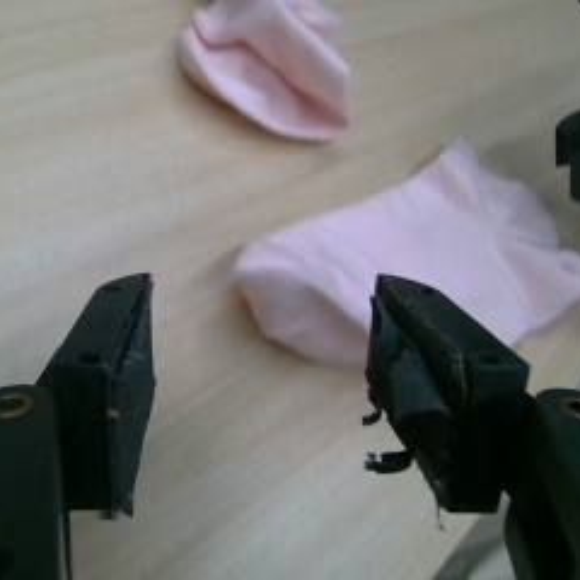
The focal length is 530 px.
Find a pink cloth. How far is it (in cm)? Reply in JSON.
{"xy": [262, 59], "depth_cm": 20.9}
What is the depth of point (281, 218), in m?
0.195
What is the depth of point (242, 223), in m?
0.188
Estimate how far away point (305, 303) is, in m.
0.159
